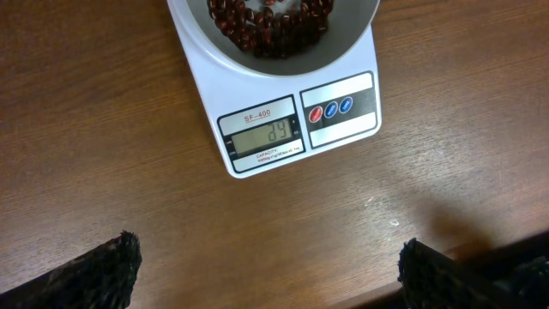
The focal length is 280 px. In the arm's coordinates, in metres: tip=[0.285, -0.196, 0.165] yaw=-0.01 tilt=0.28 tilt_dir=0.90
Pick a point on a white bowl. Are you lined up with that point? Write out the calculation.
White bowl: at (349, 18)
Where the gripper would land: (242, 151)
Offset right in the picture ~ 0.068 m
Offset up in the picture ~ 0.101 m
Picture right, in the arm's axes = (cos(yaw), sin(yaw)) = (cos(-0.01), sin(-0.01)) = (1.000, -0.010)
Picture up, in the arm's axes = (-sin(yaw), cos(yaw)) = (0.010, 1.000)
Move = offset right * picture right + offset up * picture up = 0.068 * (1.000, -0.010) + 0.101 * (0.010, 1.000) = (0.069, 0.100) m
Target = tip + move = (0.285, -0.196) + (0.069, 0.100) = (0.354, -0.096) m
Length of the move = sqrt(0.069**2 + 0.100**2) = 0.121 m
Lined up (within 0.02 m)? 0.121 >= 0.02, so no
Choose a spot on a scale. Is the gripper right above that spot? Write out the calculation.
Scale: at (283, 118)
Where the gripper would land: (242, 151)
Offset right in the picture ~ 0.036 m
Offset up in the picture ~ 0.029 m
Picture right, in the arm's axes = (cos(yaw), sin(yaw)) = (cos(-0.01), sin(-0.01)) = (1.000, -0.010)
Picture up, in the arm's axes = (-sin(yaw), cos(yaw)) = (0.010, 1.000)
Move = offset right * picture right + offset up * picture up = 0.036 * (1.000, -0.010) + 0.029 * (0.010, 1.000) = (0.036, 0.029) m
Target = tip + move = (0.285, -0.196) + (0.036, 0.029) = (0.321, -0.167) m
Length of the move = sqrt(0.036**2 + 0.029**2) = 0.046 m
Lined up (within 0.02 m)? 0.046 >= 0.02, so no
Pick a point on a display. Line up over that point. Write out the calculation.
Display: at (266, 136)
Where the gripper would land: (242, 151)
Offset right in the picture ~ 0.021 m
Offset up in the picture ~ 0.014 m
Picture right, in the arm's axes = (cos(yaw), sin(yaw)) = (cos(-0.01), sin(-0.01)) = (1.000, -0.010)
Picture up, in the arm's axes = (-sin(yaw), cos(yaw)) = (0.010, 1.000)
Move = offset right * picture right + offset up * picture up = 0.021 * (1.000, -0.010) + 0.014 * (0.010, 1.000) = (0.021, 0.014) m
Target = tip + move = (0.285, -0.196) + (0.021, 0.014) = (0.306, -0.182) m
Length of the move = sqrt(0.021**2 + 0.014**2) = 0.025 m
Lined up already (within 0.02 m)? 0.025 >= 0.02, so no
